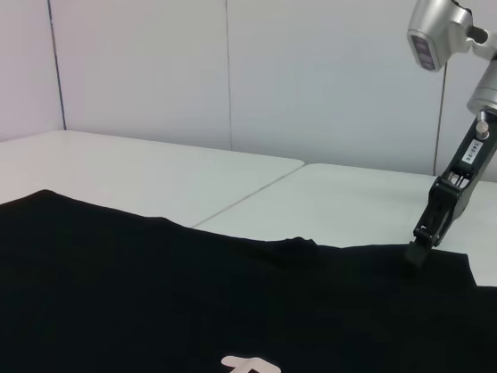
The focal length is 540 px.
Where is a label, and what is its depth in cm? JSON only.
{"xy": [476, 145], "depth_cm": 46.9}
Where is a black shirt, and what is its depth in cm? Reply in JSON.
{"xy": [131, 312], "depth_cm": 44.8}
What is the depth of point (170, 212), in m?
0.68
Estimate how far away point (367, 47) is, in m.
0.84
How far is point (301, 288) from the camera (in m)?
0.48
